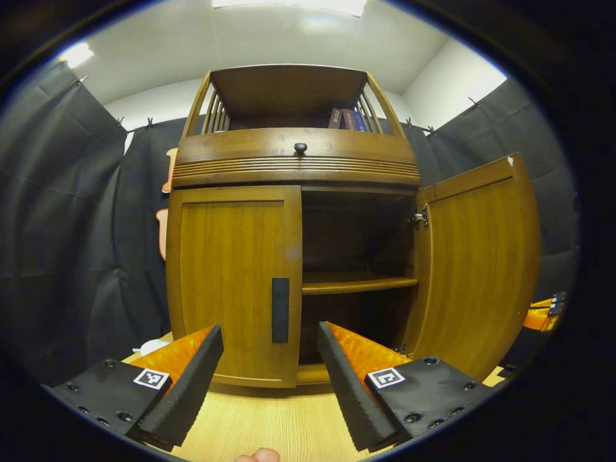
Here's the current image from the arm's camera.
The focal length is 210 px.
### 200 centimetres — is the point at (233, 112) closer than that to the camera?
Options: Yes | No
Yes

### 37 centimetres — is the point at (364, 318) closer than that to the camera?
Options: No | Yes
No

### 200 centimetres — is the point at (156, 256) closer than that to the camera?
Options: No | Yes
Yes

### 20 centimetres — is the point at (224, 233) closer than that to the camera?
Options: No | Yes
No

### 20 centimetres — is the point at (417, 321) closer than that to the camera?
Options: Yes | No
No

